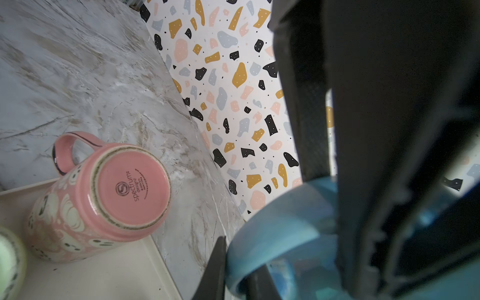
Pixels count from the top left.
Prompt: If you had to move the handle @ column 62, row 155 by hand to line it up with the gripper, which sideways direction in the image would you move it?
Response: right

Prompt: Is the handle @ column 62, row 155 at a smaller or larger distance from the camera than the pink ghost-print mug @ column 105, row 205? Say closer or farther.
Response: farther

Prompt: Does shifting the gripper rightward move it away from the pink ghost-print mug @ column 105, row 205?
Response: yes

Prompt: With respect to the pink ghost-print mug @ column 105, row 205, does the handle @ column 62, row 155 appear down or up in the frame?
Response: up

